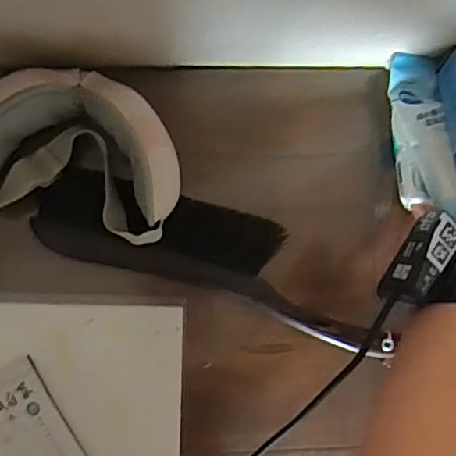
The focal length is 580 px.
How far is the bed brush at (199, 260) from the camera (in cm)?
54.5
